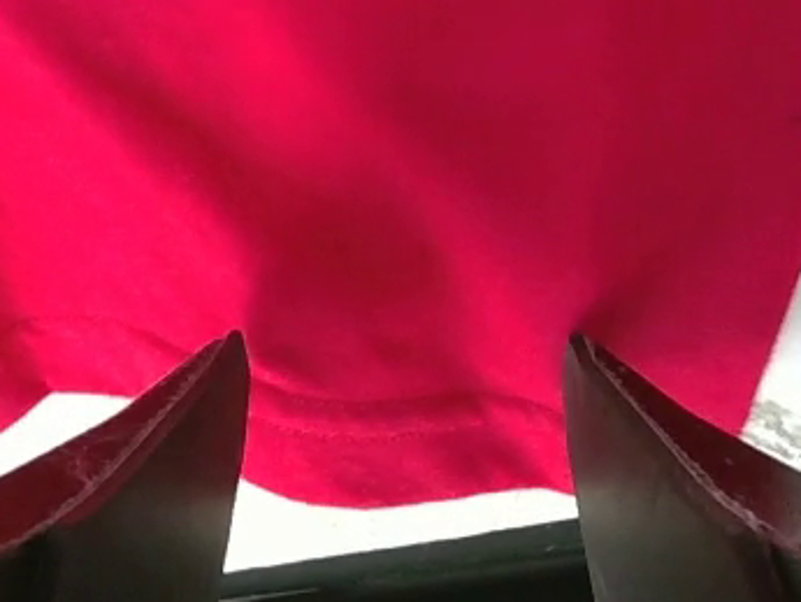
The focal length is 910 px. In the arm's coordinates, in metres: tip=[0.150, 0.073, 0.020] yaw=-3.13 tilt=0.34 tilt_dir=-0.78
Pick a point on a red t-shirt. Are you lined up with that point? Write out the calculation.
Red t-shirt: pixel (405, 29)
Spot straight below the gripper: (416, 323)
Error right in the picture ≈ -0.001 m
Error up in the picture ≈ 0.054 m
Picture right, in the arm's axes = (cos(yaw), sin(yaw)) = (cos(-3.13), sin(-3.13)) = (-1.000, -0.012)
Picture up, in the arm's axes = (-sin(yaw), cos(yaw)) = (0.012, -1.000)
Move = error right × picture right + error up × picture up = -0.001 × (-1.000, -0.012) + 0.054 × (0.012, -1.000) = (0.002, -0.054) m
New position = tip + move = (0.150, 0.073) + (0.002, -0.054) = (0.152, 0.019) m
Length of the move = √(0.002² + (-0.054)²) = 0.054 m
Lined up (within 0.02 m)? 0.054 ≥ 0.02, so no
